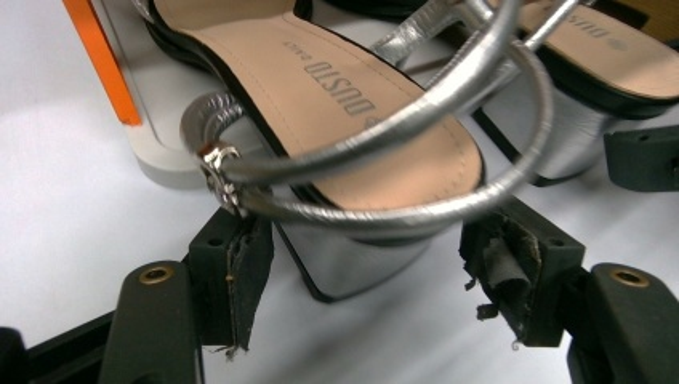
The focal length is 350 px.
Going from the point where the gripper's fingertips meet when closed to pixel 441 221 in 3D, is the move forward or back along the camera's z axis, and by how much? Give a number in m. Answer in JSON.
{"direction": "back", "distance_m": 0.049}

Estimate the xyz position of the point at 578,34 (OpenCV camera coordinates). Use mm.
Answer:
(94, -62, 135)

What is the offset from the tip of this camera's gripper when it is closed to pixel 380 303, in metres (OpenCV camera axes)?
(0.004, 0.031, 0.006)

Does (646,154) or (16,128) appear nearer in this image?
(646,154)

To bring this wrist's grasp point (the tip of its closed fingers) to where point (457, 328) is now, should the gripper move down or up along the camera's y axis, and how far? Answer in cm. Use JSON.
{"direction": "down", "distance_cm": 3.9}

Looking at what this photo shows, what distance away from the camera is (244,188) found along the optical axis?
68 mm

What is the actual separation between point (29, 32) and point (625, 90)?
26.0cm

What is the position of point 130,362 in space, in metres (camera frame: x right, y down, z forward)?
(-0.029, 0.024, 0.048)

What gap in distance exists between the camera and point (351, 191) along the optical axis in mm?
71

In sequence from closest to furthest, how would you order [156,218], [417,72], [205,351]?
[205,351], [156,218], [417,72]

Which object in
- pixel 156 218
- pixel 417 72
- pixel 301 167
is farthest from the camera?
pixel 417 72

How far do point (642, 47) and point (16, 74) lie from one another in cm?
26.2

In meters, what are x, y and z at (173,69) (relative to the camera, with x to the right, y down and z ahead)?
(-0.075, -0.056, 0.157)

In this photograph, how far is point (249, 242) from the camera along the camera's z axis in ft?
0.242

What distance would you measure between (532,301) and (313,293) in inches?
2.75

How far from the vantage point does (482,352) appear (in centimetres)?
11.5

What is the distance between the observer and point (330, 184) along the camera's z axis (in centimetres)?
7.1

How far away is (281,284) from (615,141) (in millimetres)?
130

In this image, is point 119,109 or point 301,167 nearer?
point 301,167

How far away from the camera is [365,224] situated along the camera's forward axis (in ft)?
0.202

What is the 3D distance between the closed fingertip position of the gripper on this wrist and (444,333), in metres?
0.048

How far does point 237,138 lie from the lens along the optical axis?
12.0cm

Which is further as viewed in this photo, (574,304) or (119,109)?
(119,109)

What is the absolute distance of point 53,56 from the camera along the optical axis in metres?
0.164

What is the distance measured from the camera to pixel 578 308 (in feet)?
0.211

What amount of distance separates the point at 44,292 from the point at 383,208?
11.2 cm

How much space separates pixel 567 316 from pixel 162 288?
76mm
